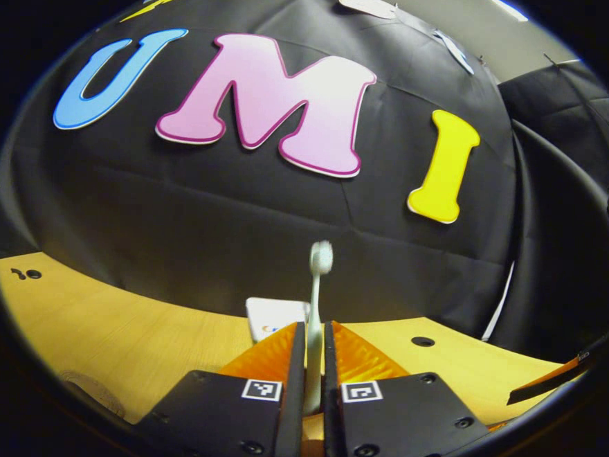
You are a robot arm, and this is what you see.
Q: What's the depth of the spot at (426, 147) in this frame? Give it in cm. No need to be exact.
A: around 41 cm
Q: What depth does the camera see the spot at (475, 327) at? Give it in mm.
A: around 543 mm
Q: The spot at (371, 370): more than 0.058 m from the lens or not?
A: yes
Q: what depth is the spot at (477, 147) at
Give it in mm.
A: around 445 mm
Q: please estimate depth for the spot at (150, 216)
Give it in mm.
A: around 311 mm
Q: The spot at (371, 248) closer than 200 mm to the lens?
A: no
